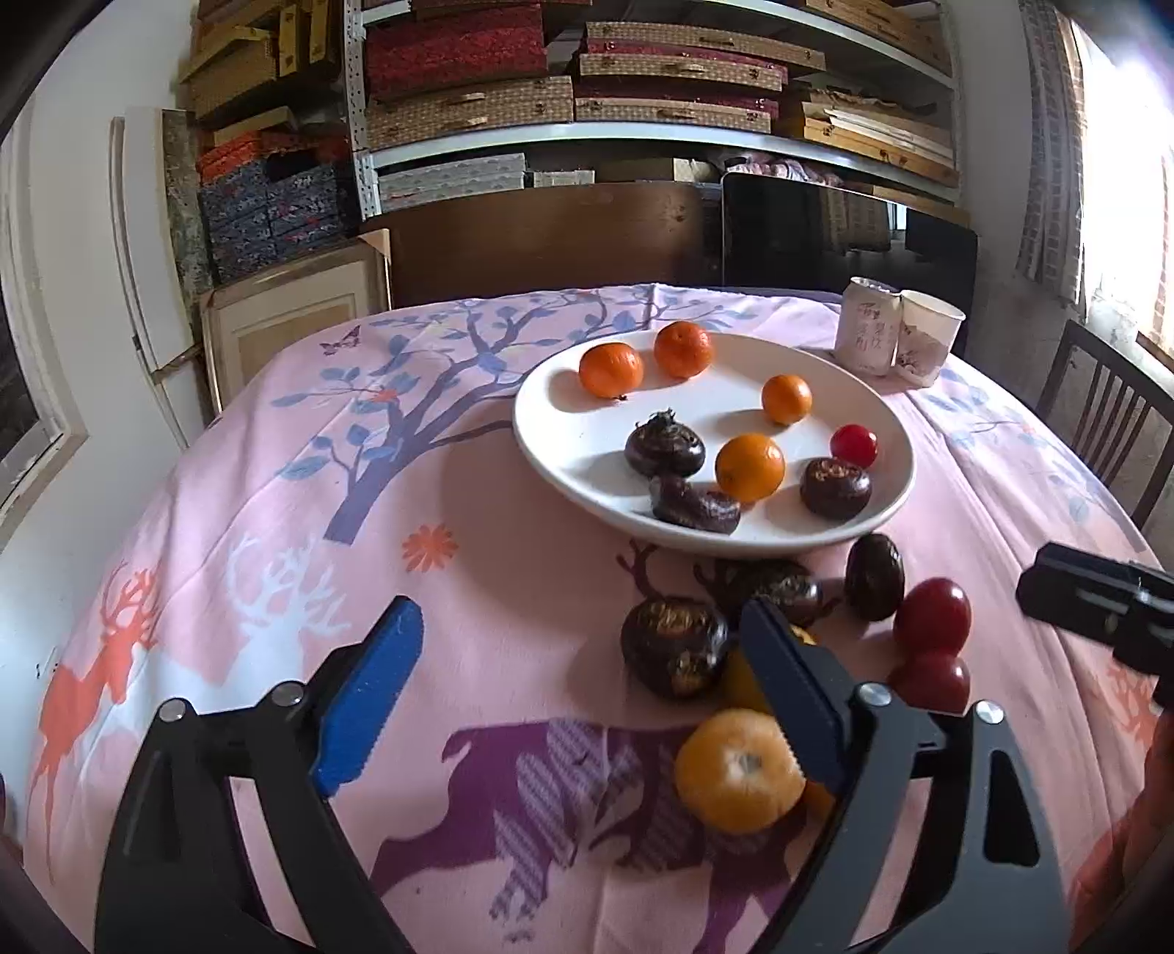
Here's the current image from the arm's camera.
Seen from the wrist camera, is moving the cherry tomato near (853, 442) toward the tangerine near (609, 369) a move to the right or to the left? Left
Going by the photo, to move the white plate near (572, 435) to where the cherry tomato near (853, 442) is, would you go right or left? Right
In camera terms, the target is the orange near (739, 776): what left/right, up/down and forward/back move should the cherry tomato near (853, 442) make to get there? Left: 0.118 m, down: 0.111 m, back: 0.130 m
What depth direction, closer to the camera or farther from it, takes the tangerine to the orange near (739, 776)? Closer
